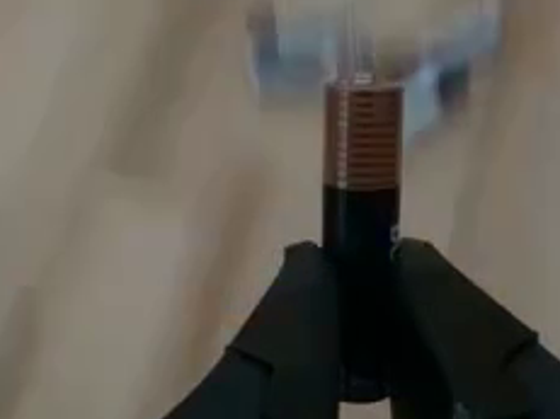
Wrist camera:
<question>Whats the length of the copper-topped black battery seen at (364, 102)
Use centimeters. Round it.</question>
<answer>4 centimeters</answer>
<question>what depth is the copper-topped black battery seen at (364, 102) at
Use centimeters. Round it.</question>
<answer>10 centimeters</answer>
